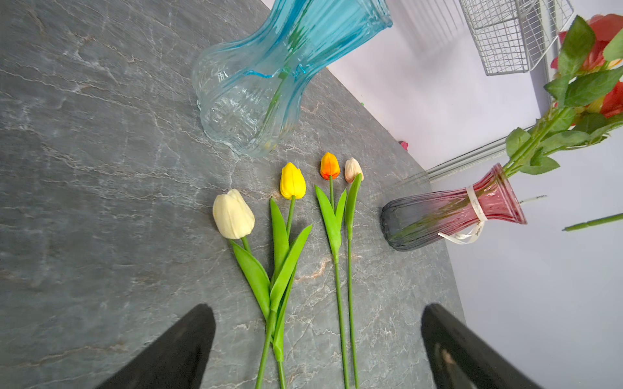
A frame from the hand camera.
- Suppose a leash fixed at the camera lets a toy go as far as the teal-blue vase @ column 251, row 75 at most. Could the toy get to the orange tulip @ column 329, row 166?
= no
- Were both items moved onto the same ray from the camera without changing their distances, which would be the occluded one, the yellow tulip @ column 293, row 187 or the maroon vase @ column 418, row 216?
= the maroon vase
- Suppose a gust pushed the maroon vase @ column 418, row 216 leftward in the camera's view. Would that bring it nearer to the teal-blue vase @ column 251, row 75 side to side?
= yes
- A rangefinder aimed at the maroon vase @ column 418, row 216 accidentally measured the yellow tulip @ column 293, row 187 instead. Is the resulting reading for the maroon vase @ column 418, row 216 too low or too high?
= too low
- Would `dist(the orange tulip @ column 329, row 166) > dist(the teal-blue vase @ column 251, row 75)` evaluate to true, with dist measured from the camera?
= yes
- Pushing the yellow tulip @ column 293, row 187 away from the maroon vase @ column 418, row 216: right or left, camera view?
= left
